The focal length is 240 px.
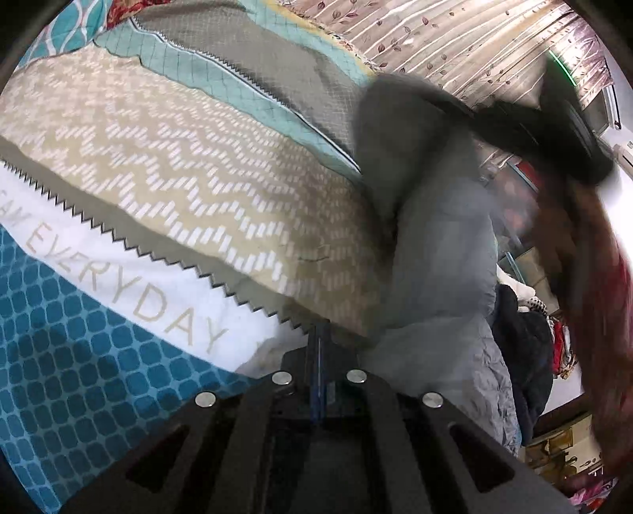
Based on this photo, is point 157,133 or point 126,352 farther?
point 157,133

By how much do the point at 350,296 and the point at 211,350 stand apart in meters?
0.131

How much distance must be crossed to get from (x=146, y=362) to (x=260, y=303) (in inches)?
2.94

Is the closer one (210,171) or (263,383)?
(263,383)

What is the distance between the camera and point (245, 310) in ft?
0.426

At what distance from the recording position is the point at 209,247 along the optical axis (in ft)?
0.448

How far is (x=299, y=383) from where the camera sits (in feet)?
0.263

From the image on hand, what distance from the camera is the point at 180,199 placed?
14.0 centimetres

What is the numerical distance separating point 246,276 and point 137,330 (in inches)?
2.91

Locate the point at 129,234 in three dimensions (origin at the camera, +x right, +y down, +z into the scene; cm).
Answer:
(-10.2, -1.8, 10.3)

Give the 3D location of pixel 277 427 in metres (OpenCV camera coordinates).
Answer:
(-0.013, 0.051, 0.065)

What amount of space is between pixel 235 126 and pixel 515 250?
1267 millimetres

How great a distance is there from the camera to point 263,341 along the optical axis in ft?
0.415

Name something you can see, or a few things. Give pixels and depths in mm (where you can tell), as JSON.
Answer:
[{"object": "patterned bedspread", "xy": [178, 178], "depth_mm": 148}, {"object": "dark fleece garment", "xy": [518, 340], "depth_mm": 395}, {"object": "grey quilted puffer jacket", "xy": [439, 253]}]

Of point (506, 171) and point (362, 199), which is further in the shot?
point (506, 171)

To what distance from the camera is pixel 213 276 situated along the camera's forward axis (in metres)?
0.127

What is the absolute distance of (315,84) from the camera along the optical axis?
1.246 ft

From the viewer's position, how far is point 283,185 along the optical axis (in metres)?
0.236
